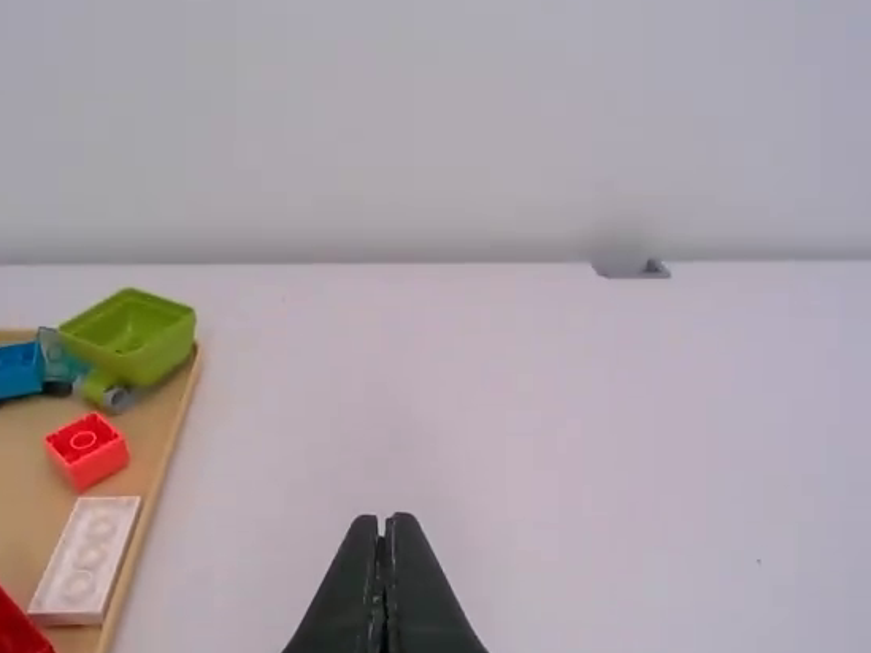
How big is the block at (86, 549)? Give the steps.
Real size: about 6.3 cm
Edge pixels: (62, 624), (104, 498)
Apparent size = sqrt((104 - 62)^2 + (624 - 498)^2) = 133 px
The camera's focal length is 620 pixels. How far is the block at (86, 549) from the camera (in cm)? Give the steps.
Depth = focal length * real size / apparent size = 620 * 6.3 / 133 = 29.4 cm
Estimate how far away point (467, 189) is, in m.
0.56
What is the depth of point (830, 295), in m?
0.52
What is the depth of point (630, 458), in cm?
36.4
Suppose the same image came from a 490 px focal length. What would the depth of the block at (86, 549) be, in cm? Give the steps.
Depth = focal length * real size / apparent size = 490 * 6.3 / 133 = 23.2 cm
